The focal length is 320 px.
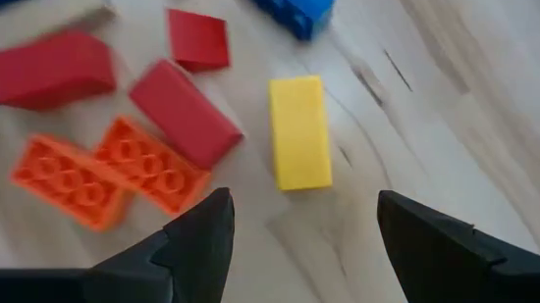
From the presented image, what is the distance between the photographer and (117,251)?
21.1 centimetres

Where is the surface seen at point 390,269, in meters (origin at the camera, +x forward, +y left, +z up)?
(0.197, -0.075, -0.074)

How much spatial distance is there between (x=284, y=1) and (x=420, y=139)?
11.7 centimetres

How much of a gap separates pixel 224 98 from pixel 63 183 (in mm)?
109

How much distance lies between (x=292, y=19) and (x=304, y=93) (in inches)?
1.85

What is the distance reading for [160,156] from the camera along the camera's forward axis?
18.9 centimetres

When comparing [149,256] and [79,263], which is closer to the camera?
[149,256]

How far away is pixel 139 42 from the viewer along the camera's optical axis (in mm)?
212

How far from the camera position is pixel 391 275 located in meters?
0.197

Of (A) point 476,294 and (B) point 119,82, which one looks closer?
(A) point 476,294

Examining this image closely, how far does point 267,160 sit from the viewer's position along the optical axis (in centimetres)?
20.4

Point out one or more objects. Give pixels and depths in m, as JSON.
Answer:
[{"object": "flat yellow plastic brick", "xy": [300, 131], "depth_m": 0.173}]

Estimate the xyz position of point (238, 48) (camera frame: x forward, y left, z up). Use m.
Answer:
(0.206, 0.020, 0.066)

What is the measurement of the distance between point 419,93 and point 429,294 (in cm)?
14.9

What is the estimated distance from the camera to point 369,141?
19.9 centimetres

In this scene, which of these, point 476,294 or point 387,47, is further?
point 387,47

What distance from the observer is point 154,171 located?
0.613ft

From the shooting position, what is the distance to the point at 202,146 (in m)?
0.177
